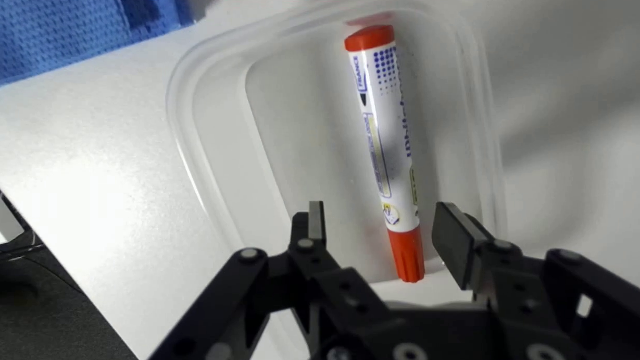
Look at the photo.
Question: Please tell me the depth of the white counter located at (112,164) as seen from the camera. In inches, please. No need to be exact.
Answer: approximately 9 inches

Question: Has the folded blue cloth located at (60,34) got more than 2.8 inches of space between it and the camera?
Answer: yes

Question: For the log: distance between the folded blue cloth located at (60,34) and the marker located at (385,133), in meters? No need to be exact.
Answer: approximately 0.16 meters

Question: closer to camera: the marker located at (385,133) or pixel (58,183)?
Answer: the marker located at (385,133)

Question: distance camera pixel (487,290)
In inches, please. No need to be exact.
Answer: approximately 4 inches

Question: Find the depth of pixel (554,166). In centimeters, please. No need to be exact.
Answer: approximately 20 centimeters

